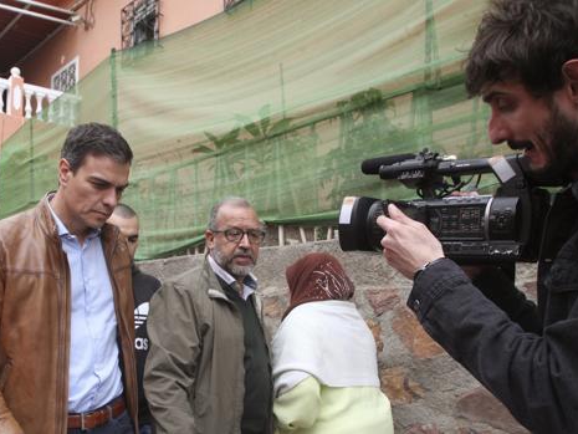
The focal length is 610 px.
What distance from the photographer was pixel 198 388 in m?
2.48

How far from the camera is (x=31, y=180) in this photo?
257 inches

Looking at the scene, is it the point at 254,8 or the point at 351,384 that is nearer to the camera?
the point at 351,384

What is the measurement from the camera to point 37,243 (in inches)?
82.5

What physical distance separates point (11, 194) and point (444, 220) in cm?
660

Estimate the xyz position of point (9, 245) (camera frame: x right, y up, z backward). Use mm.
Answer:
(-949, -97, -2054)

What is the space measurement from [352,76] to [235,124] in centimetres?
99

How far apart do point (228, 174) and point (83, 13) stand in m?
8.38

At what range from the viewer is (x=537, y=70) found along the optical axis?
106cm

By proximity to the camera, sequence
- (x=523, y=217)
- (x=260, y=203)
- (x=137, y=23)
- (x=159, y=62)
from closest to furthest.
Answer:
1. (x=523, y=217)
2. (x=260, y=203)
3. (x=159, y=62)
4. (x=137, y=23)

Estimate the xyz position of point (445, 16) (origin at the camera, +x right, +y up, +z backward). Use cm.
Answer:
(74, 95, -290)

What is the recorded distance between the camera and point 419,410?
9.34 ft

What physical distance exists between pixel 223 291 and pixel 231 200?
536mm

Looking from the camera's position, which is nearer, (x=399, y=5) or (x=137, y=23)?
(x=399, y=5)

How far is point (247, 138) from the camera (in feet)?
12.9

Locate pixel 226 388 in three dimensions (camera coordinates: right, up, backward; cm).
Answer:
(-25, -69, -246)

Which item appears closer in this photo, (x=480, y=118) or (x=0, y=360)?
(x=0, y=360)

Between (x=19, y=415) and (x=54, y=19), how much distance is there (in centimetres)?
1029

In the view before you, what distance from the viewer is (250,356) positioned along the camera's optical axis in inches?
103

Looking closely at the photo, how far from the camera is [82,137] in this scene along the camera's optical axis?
2.24 metres

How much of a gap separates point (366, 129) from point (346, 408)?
56.6 inches

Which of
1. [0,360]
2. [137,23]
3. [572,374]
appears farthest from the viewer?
[137,23]

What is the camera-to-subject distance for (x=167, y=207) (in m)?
4.64
